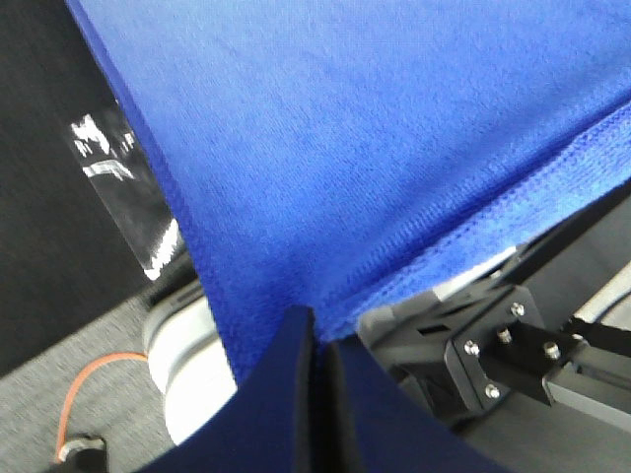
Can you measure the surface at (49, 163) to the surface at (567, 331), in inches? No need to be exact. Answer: Somewhere around 18 in.
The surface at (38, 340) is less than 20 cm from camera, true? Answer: no
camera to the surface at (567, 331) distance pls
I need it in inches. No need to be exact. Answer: Depth: 18 in.
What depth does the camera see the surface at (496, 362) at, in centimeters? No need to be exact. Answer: Somewhere near 35 cm.
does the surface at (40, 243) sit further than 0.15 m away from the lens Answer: yes
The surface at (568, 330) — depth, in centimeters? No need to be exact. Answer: Depth: 46 cm.
